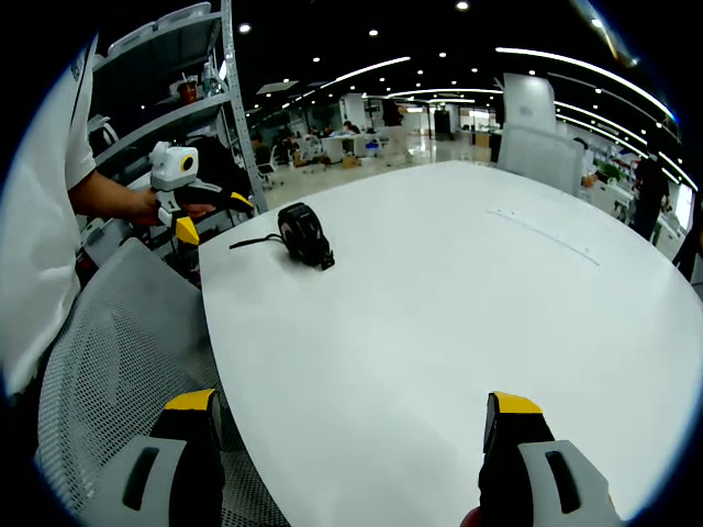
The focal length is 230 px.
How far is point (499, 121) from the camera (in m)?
3.653
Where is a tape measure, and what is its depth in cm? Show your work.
Location: (304, 234)
Opposite edges: (288, 206), (318, 266)
Apparent size = sqrt((318 - 288)^2 + (266 - 206)^2) = 67 px
Physical size ≈ 10.3 cm
Distance = focal length * physical size / apparent size = 230 * 10.3 / 67 = 35.4 cm
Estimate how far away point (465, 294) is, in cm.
25.8
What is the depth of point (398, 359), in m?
0.203
